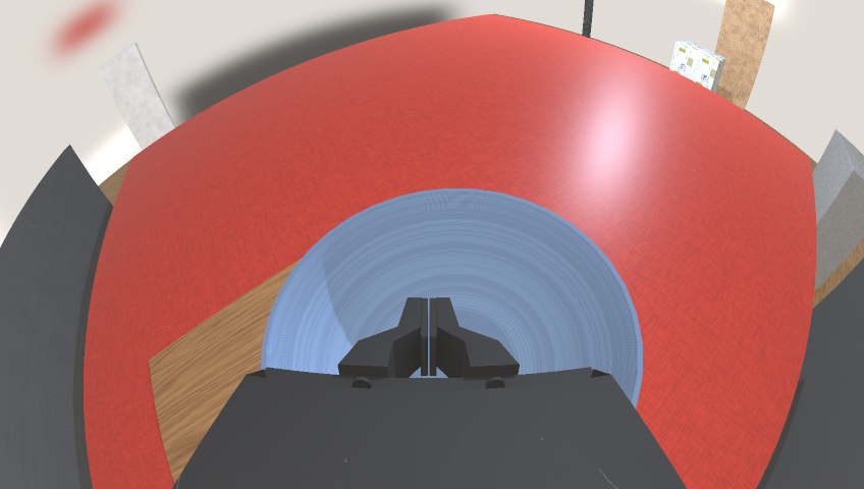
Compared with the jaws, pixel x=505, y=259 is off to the right.
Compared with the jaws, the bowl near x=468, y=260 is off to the right.
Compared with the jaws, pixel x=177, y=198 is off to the left.
